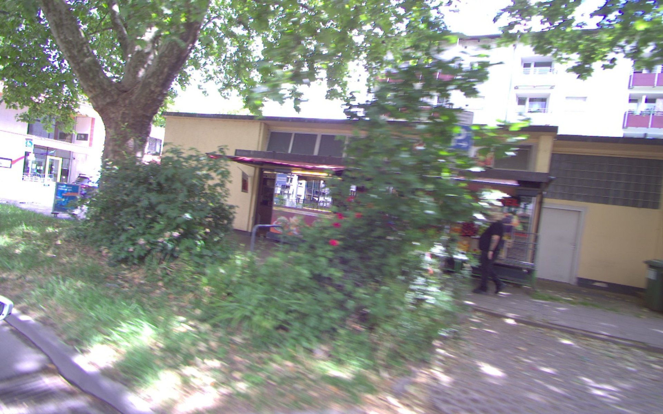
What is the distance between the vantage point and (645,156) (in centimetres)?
883

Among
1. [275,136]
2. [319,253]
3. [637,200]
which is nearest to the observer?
[319,253]

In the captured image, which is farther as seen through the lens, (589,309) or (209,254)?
(589,309)

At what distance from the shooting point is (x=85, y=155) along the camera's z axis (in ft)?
110

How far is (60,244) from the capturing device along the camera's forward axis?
19.4 feet

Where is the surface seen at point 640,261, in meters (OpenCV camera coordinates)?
(7.99, 1.13, 8.86)

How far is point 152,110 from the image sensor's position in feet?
23.6

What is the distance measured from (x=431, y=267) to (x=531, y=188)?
5787mm

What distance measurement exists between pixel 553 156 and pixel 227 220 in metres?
9.02

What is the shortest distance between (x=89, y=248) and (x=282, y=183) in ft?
20.3

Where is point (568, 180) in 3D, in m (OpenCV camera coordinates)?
(6.52, -0.97, 9.44)

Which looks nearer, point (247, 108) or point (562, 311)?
point (247, 108)

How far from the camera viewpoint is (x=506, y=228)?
6.78 m

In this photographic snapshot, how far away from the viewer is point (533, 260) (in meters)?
8.98

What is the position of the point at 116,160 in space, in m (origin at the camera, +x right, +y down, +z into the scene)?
(-4.43, -1.09, 6.97)

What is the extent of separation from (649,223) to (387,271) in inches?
352

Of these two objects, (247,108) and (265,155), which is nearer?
(247,108)

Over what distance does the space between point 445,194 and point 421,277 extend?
3.44 ft

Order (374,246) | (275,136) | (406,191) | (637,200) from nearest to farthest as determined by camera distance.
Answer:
(406,191) < (374,246) < (637,200) < (275,136)

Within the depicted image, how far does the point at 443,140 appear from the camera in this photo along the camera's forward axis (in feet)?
15.6

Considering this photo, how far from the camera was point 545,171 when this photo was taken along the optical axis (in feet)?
29.5

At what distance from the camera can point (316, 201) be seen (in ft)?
56.0

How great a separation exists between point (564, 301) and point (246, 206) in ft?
32.1
